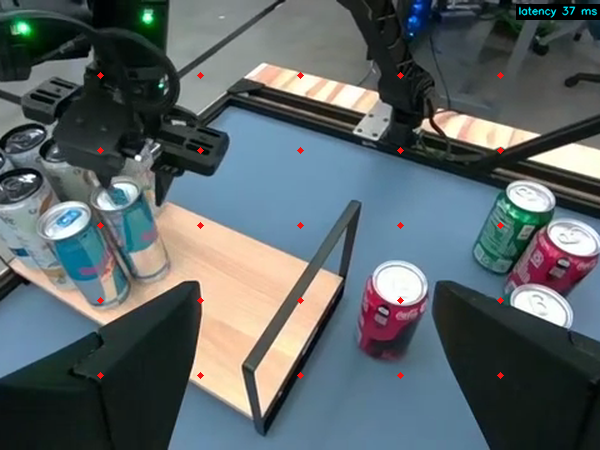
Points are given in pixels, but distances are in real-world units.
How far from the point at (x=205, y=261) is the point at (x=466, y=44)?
292.0 cm
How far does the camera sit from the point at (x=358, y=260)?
59.6 cm
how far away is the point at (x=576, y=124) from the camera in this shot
58.1 cm
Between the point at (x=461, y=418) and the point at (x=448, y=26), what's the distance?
319.7 cm
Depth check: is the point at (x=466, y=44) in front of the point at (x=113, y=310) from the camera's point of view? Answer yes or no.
No
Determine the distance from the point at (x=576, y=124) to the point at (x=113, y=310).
66.5 cm
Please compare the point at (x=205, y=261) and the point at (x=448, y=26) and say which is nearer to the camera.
The point at (x=205, y=261)
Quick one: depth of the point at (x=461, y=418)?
45.5 cm
